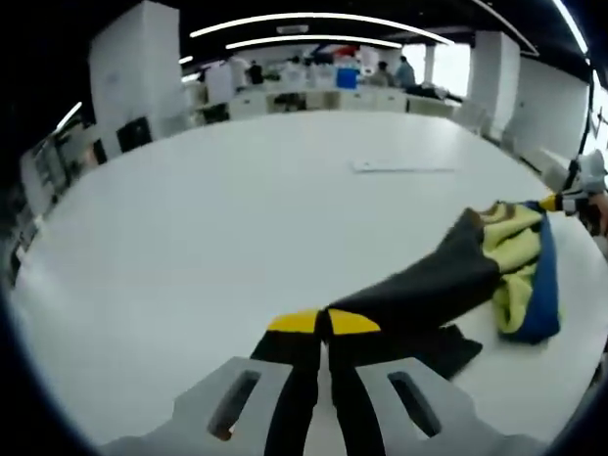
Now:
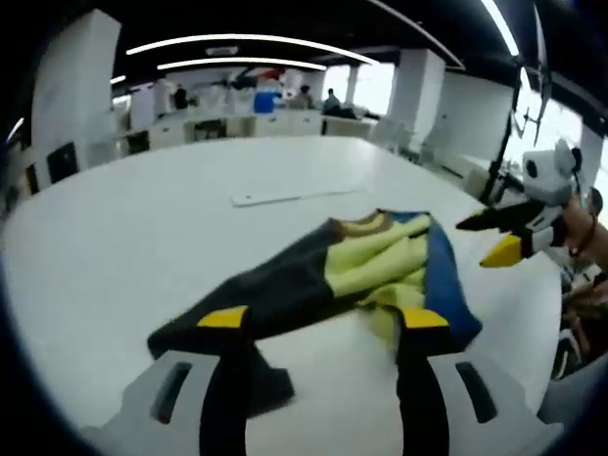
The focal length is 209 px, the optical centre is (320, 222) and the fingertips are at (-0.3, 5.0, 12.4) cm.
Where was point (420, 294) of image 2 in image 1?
[529, 287]
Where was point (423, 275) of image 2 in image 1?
[534, 269]
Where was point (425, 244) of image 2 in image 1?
[539, 237]
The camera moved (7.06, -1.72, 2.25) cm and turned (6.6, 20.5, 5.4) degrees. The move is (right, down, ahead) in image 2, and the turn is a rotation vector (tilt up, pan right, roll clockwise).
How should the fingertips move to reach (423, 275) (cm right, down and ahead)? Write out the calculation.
Match in image 1: (534, 269)
Lens distortion: too large to triangulate
Estimated depth: about 21.5 cm
Right of the camera: about 11.9 cm
Down from the camera: about 6.1 cm
Offset = (right, down, depth) - fingertips = (11.9, 6.1, 21.5) - (-0.3, 5.0, 12.4) = (12.2, 1.1, 9.1) cm
Would the fingertips close on that exact spot? no
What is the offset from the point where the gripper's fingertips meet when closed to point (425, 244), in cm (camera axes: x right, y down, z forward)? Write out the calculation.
Match in image 1: (539, 237)
Lens distortion: too large to triangulate
Estimated depth: about 26.4 cm
Right of the camera: about 14.6 cm
Down from the camera: about 3.0 cm
Offset = (right, down, depth) - fingertips = (14.6, 3.0, 26.4) - (-0.3, 5.0, 12.4) = (14.9, -2.0, 14.0) cm
Would the fingertips close on that exact spot? no
